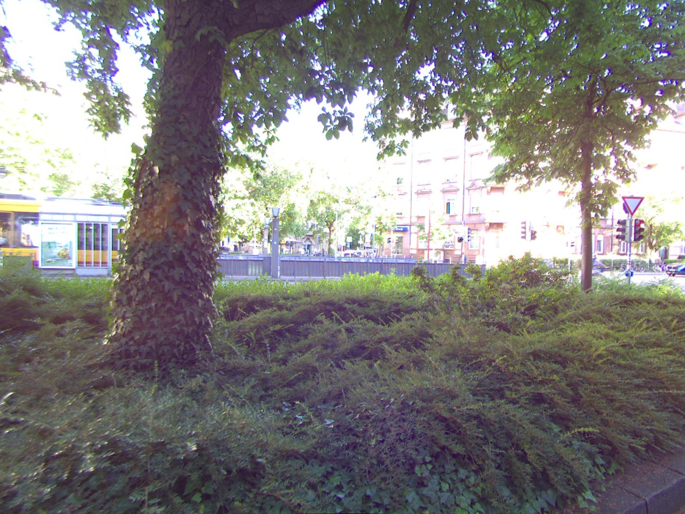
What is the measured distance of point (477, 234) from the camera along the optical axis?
45370 mm

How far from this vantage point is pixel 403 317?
197 inches

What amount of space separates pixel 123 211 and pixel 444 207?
171ft

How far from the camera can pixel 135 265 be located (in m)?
3.29

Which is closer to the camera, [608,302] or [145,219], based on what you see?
[145,219]

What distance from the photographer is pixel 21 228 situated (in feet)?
67.9

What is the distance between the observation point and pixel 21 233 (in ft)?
68.2

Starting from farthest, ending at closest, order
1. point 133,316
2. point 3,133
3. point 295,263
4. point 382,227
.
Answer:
point 382,227
point 3,133
point 295,263
point 133,316

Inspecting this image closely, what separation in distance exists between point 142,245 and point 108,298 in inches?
19.1

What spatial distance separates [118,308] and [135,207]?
0.77 meters

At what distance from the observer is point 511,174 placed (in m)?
12.6

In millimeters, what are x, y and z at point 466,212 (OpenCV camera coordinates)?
(13661, -4696, 46281)

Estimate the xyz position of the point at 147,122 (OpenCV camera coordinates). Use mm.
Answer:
(-1554, -1033, 3384)

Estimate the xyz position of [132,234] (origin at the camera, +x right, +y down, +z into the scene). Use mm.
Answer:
(-1654, -166, 3324)

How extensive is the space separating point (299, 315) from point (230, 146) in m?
2.01

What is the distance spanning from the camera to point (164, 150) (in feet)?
11.1

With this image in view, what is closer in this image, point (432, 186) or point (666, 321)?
point (666, 321)

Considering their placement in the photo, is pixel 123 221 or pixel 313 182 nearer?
pixel 123 221

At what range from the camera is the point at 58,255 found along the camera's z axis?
57.7ft

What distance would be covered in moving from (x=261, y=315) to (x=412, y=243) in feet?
155

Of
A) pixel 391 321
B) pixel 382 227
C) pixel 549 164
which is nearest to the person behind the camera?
pixel 391 321

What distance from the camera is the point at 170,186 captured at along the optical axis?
11.0 feet

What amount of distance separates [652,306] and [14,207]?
23.4 meters
